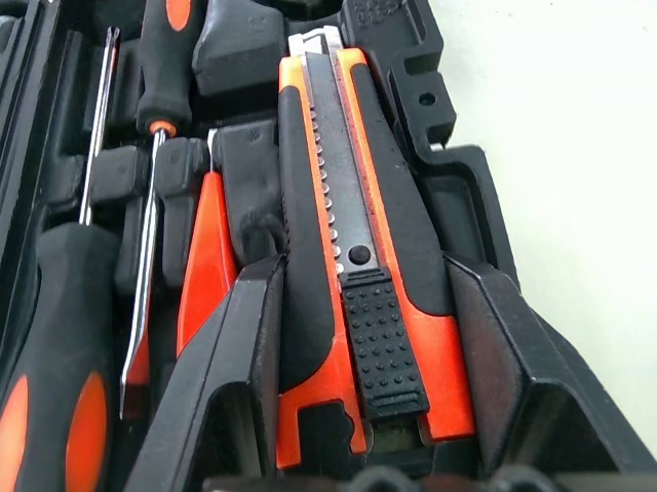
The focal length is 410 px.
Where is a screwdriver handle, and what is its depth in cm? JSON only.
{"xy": [171, 26], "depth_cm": 15.0}
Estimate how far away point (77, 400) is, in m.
0.100
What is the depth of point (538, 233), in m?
0.126
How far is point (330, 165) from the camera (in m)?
0.120
